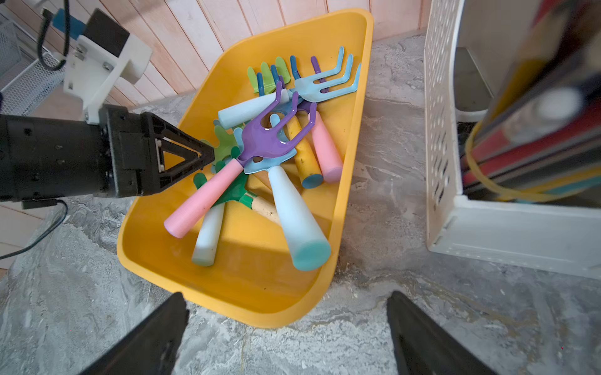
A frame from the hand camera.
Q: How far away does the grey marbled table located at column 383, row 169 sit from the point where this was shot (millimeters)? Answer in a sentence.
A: Seen from the camera, the grey marbled table located at column 383, row 169 lies at a depth of 234 millimetres.
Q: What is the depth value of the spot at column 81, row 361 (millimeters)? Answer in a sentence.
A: The z-distance from the camera to the spot at column 81, row 361 is 265 millimetres.
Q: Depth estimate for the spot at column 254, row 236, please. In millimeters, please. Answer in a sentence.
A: Seen from the camera, the spot at column 254, row 236 lies at a depth of 251 millimetres.
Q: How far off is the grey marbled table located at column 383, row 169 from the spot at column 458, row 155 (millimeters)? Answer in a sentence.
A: The actual distance between the spot at column 458, row 155 and the grey marbled table located at column 383, row 169 is close to 109 millimetres.
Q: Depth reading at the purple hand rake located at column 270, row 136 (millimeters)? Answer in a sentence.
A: As far as I can tell, the purple hand rake located at column 270, row 136 is 247 millimetres from the camera.
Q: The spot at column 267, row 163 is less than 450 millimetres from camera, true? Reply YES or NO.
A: YES
